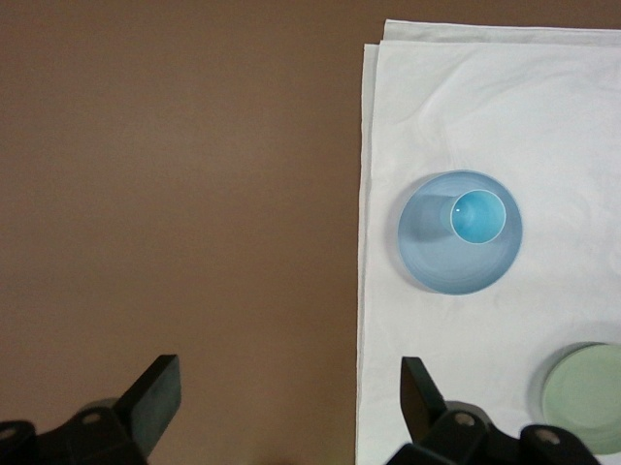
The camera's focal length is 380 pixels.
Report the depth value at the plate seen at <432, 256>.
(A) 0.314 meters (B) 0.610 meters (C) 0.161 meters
B
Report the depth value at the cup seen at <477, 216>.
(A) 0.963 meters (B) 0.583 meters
B
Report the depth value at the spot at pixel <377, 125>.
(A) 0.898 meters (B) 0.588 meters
B
